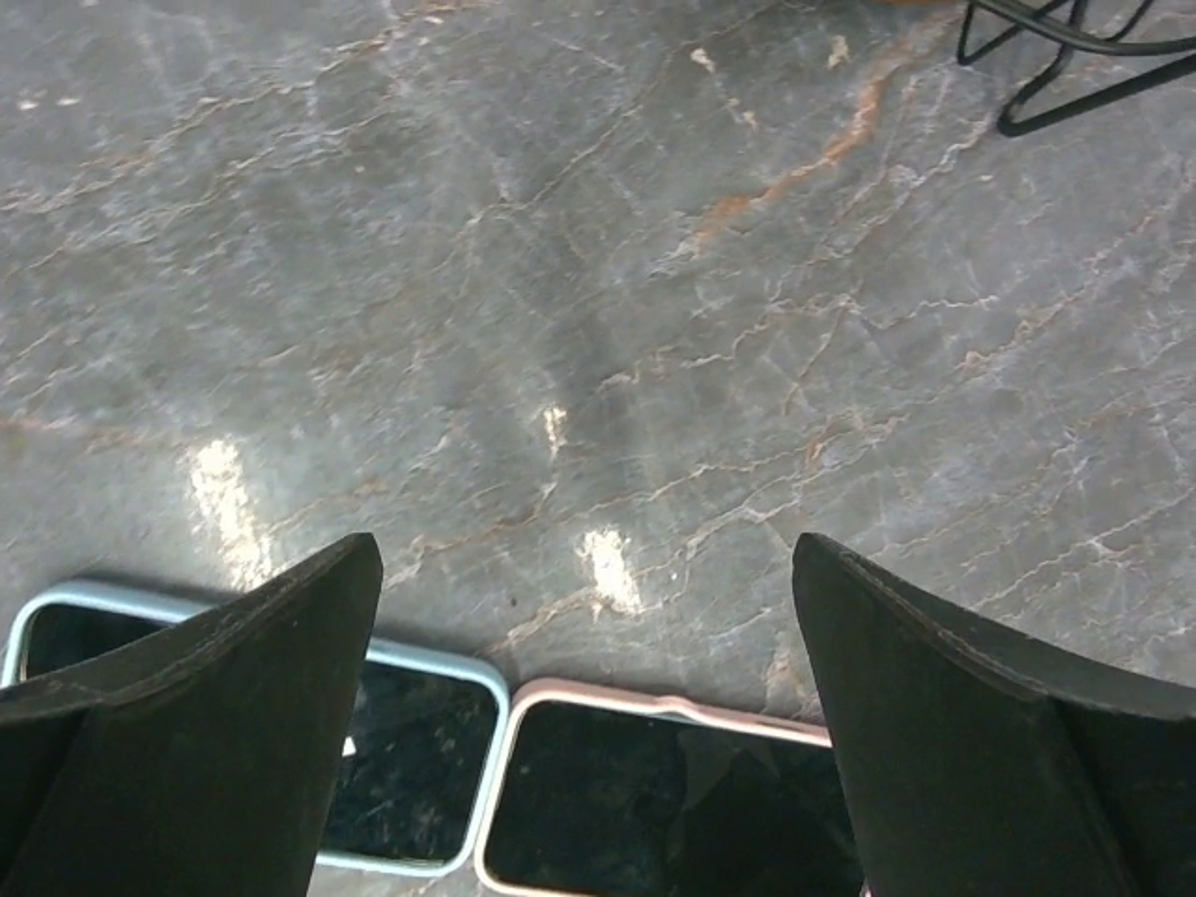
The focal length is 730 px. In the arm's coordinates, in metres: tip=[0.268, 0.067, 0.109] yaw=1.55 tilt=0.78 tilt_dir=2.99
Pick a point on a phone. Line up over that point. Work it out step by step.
Phone: at (632, 795)
Where the gripper would land: (548, 485)
Error right in the picture ≈ 0.027 m
Error up in the picture ≈ -0.108 m
Picture right, in the arm's axes = (cos(yaw), sin(yaw)) = (cos(1.55), sin(1.55)) = (0.021, 1.000)
Picture up, in the arm's axes = (-sin(yaw), cos(yaw)) = (-1.000, 0.021)
Move = error right * picture right + error up * picture up = 0.027 * (0.021, 1.000) + (-0.108) * (-1.000, 0.021) = (0.109, 0.025) m
Goal = tip + move = (0.268, 0.067) + (0.109, 0.025) = (0.377, 0.092) m
Length of the move = sqrt(0.109^2 + 0.025^2) = 0.112 m
Lined up to begin with (within 0.02 m)? 0.112 >= 0.02, so no
